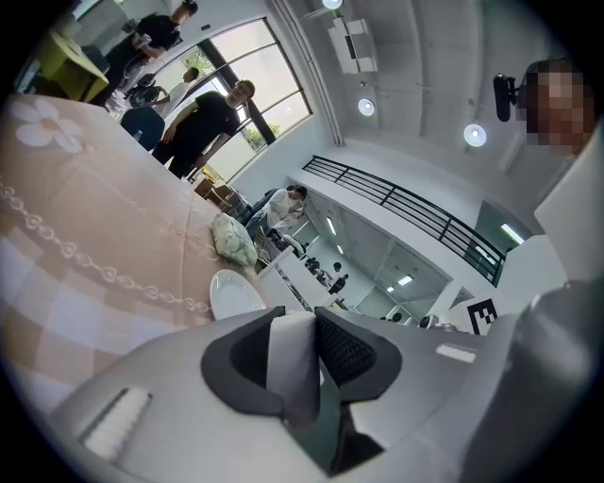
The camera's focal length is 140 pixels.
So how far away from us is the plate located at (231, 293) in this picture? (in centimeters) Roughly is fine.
approximately 23 centimeters
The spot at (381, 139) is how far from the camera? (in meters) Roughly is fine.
approximately 3.93 meters
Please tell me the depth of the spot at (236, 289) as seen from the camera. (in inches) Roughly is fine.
approximately 10 inches
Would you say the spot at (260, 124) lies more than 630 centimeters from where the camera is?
no
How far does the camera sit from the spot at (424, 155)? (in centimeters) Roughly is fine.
approximately 303 centimeters
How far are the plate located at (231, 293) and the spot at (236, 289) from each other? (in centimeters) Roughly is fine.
approximately 2 centimeters
